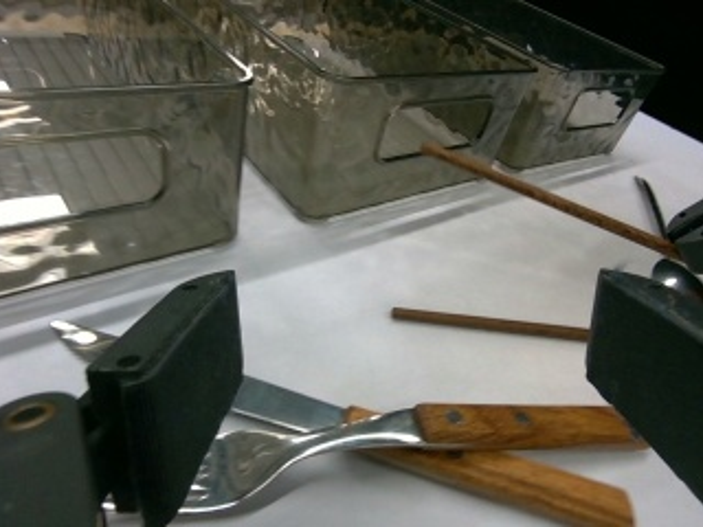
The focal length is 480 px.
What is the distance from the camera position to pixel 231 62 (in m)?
0.188

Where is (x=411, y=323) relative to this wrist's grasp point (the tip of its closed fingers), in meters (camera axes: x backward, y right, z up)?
(-0.092, 0.010, -0.019)

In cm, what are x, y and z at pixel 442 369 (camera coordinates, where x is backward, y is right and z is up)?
(-18.8, 3.7, -4.3)

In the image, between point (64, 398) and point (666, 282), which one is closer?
point (64, 398)

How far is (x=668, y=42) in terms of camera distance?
2.936ft

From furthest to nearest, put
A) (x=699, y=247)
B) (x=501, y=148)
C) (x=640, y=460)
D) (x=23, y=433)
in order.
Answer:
(x=501, y=148) > (x=699, y=247) > (x=640, y=460) > (x=23, y=433)

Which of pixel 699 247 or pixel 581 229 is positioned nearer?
pixel 699 247

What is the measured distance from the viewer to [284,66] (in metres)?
0.215

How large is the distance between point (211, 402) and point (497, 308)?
16.7 cm

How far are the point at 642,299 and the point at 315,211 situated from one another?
0.177 metres

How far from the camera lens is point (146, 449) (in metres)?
0.065

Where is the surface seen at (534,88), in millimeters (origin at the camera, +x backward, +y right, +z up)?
(-301, 119, 113)

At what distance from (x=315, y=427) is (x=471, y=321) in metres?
0.088

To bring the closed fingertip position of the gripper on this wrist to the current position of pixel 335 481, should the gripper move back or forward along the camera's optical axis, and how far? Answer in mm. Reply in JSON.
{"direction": "forward", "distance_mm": 34}

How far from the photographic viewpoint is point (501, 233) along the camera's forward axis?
0.275 metres

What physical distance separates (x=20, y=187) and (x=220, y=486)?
16.1cm

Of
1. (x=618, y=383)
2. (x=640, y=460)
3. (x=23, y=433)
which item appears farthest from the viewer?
(x=640, y=460)

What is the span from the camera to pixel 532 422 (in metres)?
0.155

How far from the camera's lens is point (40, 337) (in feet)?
0.542

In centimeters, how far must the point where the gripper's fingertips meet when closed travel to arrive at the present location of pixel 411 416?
5.5

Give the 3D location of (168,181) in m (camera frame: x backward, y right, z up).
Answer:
(-0.180, -0.068, 0.031)

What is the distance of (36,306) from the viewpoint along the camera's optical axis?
0.174 m

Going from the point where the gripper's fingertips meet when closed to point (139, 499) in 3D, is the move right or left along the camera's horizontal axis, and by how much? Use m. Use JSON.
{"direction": "left", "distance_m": 0.046}

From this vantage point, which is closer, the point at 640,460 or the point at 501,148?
the point at 640,460

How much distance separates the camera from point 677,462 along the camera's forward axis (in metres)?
0.073

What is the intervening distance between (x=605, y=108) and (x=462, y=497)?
0.318 metres

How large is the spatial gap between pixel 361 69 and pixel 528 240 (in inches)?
9.10
